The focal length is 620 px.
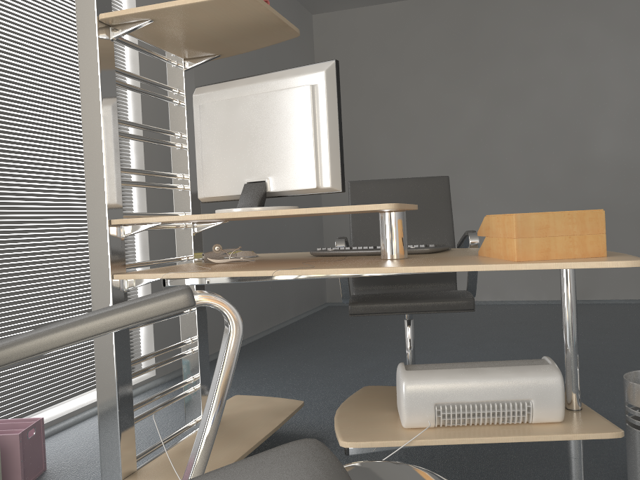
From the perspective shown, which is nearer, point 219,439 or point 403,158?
point 219,439

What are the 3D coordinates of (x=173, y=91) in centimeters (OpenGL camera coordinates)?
(-52, 53, -221)

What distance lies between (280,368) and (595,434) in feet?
7.68

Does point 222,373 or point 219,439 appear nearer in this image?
point 222,373

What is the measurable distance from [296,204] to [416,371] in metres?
4.09

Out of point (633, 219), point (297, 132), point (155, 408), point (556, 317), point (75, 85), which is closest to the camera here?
point (297, 132)

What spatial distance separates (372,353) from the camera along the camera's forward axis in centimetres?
398

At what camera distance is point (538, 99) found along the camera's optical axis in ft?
18.7

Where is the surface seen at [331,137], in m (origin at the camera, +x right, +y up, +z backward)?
(0.03, 0.29, -1.74)

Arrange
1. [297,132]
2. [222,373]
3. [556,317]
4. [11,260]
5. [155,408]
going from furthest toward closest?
1. [556,317]
2. [11,260]
3. [155,408]
4. [297,132]
5. [222,373]

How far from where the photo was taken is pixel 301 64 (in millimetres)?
5976

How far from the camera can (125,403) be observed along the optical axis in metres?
1.84

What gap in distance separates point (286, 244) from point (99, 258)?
3.62 metres

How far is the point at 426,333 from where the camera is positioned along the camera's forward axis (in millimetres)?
4581

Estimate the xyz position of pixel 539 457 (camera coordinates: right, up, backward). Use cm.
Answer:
(76, -75, -214)

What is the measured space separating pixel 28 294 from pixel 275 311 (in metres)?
2.58

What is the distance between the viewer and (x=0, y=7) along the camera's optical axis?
263 cm

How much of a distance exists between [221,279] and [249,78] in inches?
24.4

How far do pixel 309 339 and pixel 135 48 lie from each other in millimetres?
2961

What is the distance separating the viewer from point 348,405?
193cm

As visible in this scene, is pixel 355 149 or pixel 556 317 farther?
pixel 355 149

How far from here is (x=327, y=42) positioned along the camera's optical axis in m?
6.31

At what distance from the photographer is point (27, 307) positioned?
2.72 m
